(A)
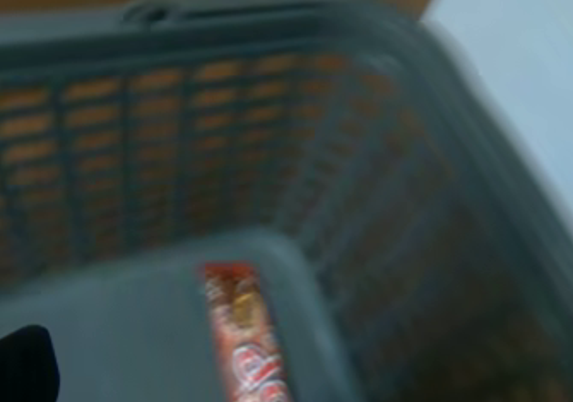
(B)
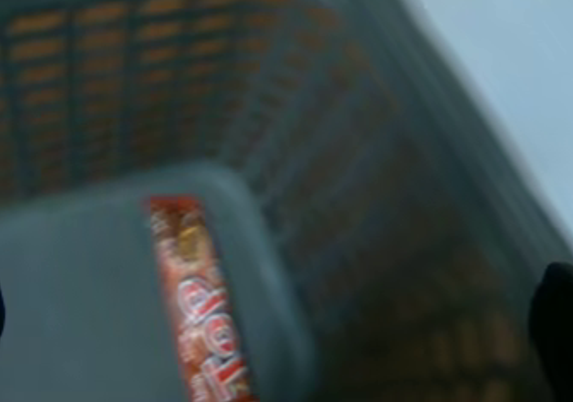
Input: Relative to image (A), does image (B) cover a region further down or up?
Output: down
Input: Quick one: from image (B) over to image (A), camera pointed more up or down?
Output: up
